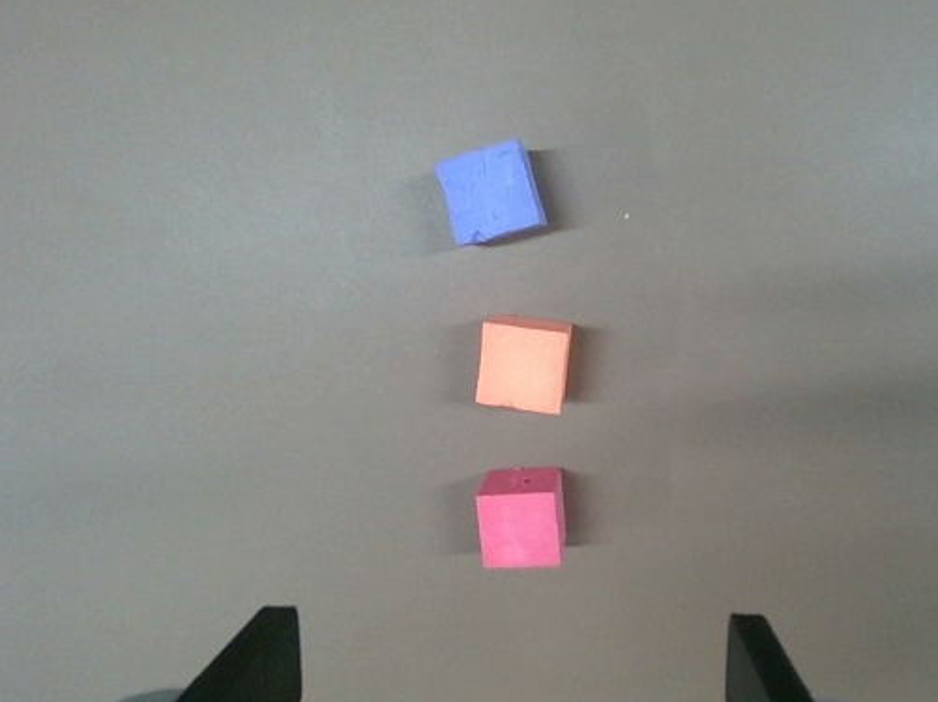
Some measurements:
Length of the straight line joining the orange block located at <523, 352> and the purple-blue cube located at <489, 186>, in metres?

Close to 0.118 metres.

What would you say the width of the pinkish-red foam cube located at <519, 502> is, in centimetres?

I'd estimate 6.4 centimetres.

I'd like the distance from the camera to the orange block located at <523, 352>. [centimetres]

Close to 52.1 centimetres.

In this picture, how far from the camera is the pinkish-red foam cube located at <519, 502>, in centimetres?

The camera is 54.2 centimetres from the pinkish-red foam cube located at <519, 502>.

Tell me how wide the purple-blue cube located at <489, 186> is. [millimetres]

My estimate is 62 millimetres.

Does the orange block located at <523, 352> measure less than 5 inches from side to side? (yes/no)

yes

